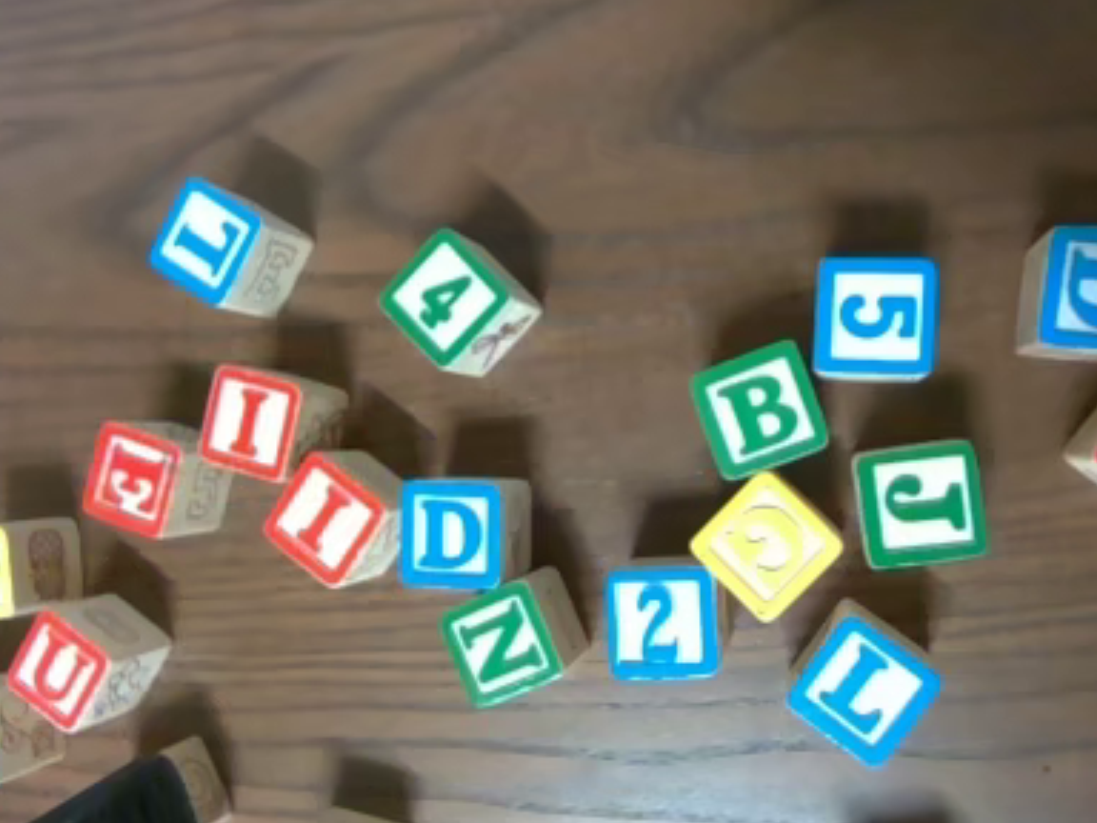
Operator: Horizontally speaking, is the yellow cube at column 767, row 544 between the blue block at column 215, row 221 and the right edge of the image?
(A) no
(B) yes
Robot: (B) yes
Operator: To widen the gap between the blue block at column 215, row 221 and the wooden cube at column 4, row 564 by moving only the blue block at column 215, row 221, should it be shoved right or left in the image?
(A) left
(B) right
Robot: (B) right
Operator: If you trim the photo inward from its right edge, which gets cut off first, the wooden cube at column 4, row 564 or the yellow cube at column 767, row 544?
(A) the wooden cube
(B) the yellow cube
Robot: (B) the yellow cube
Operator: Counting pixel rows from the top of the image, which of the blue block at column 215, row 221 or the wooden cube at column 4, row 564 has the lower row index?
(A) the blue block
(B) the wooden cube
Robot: (A) the blue block
